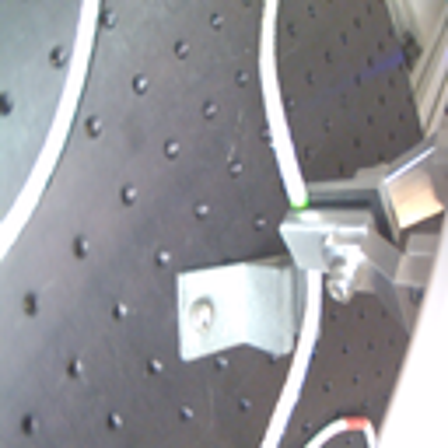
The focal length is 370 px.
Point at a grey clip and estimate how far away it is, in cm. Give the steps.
Pixel: (246, 313)
Endpoints: (181, 312), (293, 306)
Apparent size = √((293 − 181)² + (312 − 306)²) = 112 px
True size ≈ 4.8 cm
Distance from the camera = focal length × true size / apparent size = 370 × 4.8 / 112 = 15.9 cm
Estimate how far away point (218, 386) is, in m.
0.170
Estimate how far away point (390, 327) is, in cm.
26.7
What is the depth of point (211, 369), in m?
0.168
